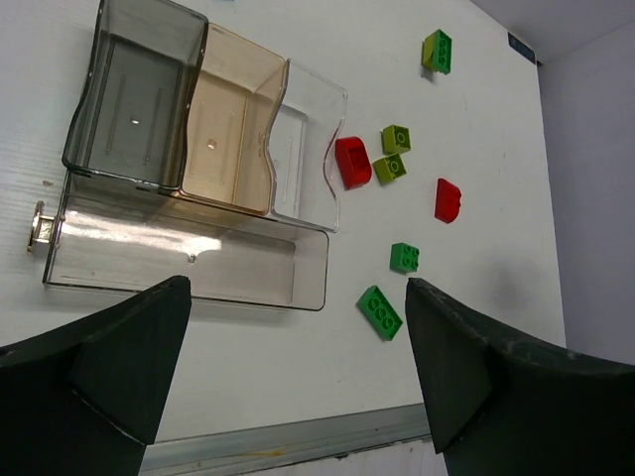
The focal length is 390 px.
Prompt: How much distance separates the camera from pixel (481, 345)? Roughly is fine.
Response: 8 centimeters or so.

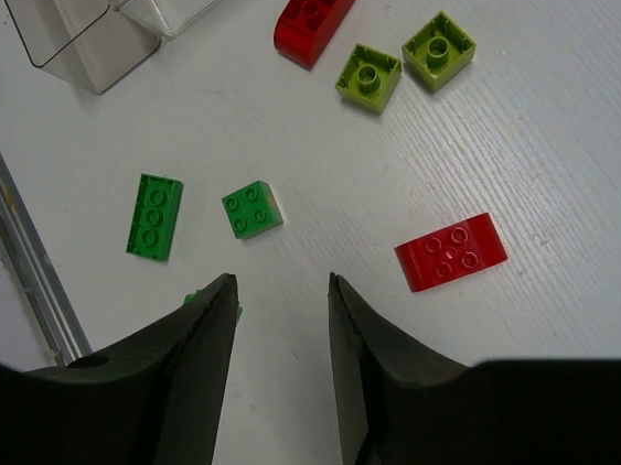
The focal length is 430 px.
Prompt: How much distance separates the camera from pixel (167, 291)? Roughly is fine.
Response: 34 centimeters or so.

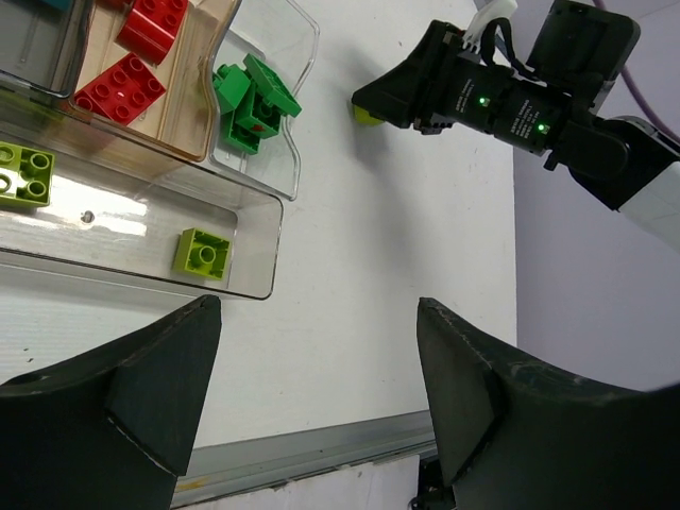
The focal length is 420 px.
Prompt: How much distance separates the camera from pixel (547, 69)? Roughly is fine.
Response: 34 centimeters or so.

